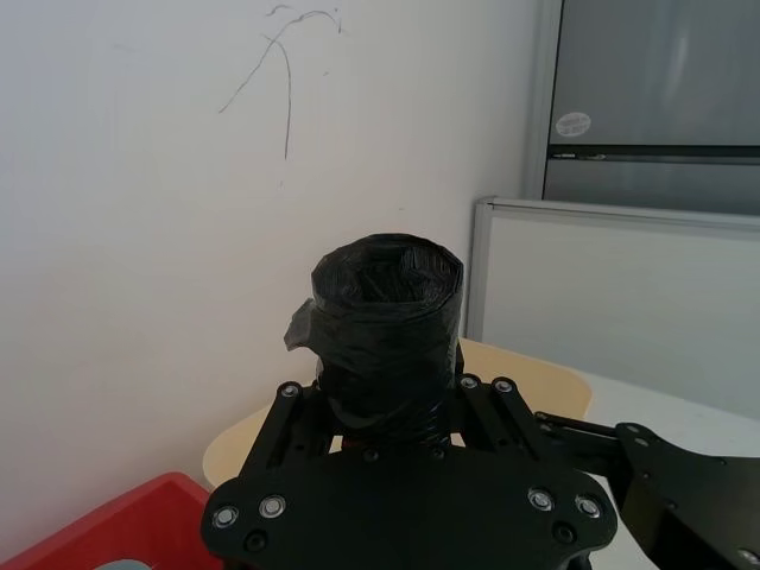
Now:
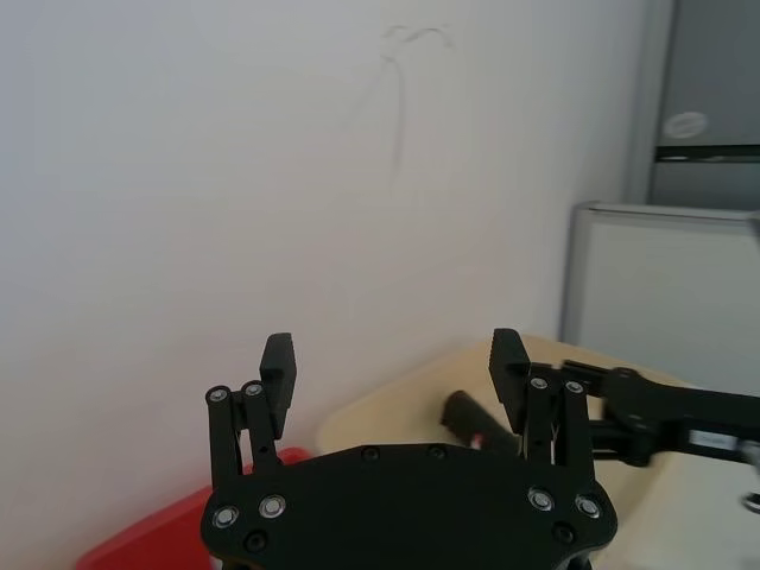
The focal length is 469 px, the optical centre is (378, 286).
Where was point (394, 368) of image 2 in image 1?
[295, 375]
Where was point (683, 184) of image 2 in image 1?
[573, 181]
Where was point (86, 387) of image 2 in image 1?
out of view
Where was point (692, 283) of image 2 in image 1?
[583, 275]
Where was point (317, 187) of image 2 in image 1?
[194, 181]
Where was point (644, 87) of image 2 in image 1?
[536, 86]
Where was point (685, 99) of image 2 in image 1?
[572, 100]
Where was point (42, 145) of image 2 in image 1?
out of view
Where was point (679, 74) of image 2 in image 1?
[567, 76]
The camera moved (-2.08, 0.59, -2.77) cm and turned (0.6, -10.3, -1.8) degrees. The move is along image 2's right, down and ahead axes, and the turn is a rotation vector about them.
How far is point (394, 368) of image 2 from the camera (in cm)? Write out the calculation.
Same point in image 1: (295, 375)
Lens distortion: small
Corrected for the turn = (295, 375) rotated by (-0.6, 10.3, 1.8) degrees = (377, 377)
Shift in x = 377 - 394 = -17 px
Pixels from centre = 377 - 378 = -1 px
Depth = (focal length * move right - pixels from centre * move ahead) / shift = (469 * (-2.08) - (-1) * (-2.77)) / (-17) = (-975.52 - 2.77) / (-17) = -978.29 / (-17) = 57.5 cm
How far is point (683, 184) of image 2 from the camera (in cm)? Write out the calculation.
Same point in image 1: (573, 181)
Lens distortion: small
Corrected for the turn = (573, 181) rotated by (-0.6, 10.3, 1.8) degrees = (684, 184)
Shift in x = 684 - 683 = 1 px, too small to triangulate
Depth by eye ≈ 80.3 cm
